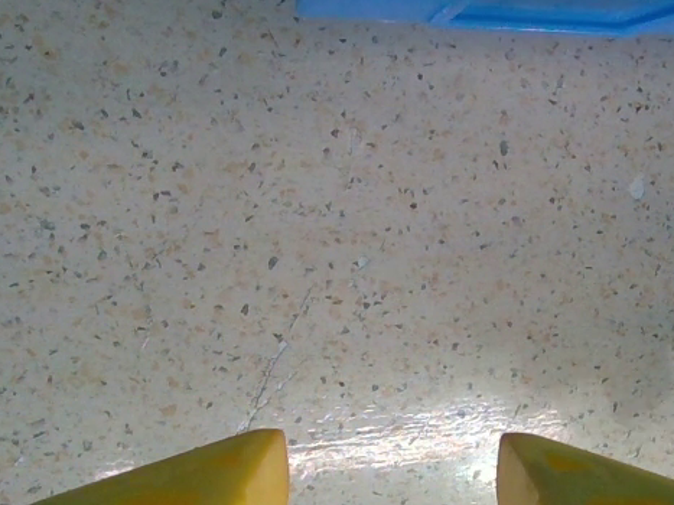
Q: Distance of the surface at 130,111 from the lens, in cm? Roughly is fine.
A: approximately 18 cm
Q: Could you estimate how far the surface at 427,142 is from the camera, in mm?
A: approximately 201 mm
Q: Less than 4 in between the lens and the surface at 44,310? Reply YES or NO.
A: NO
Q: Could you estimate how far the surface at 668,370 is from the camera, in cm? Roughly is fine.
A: approximately 24 cm
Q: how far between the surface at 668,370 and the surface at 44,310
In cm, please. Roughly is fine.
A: approximately 25 cm
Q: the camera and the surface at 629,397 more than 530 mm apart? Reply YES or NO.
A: NO
